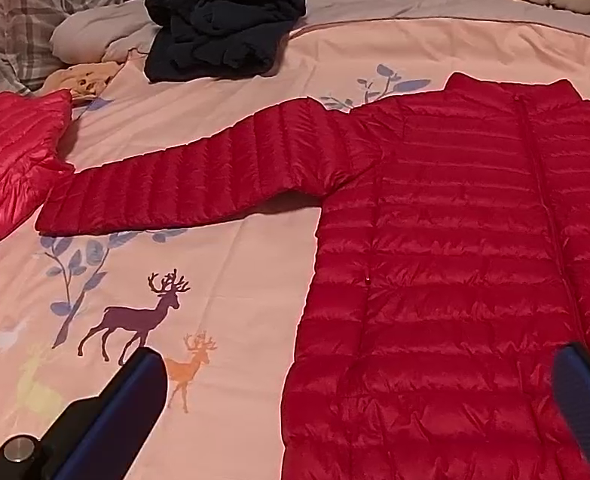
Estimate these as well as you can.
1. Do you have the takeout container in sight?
No
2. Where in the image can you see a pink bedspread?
(232,300)
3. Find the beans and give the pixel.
Not in frame
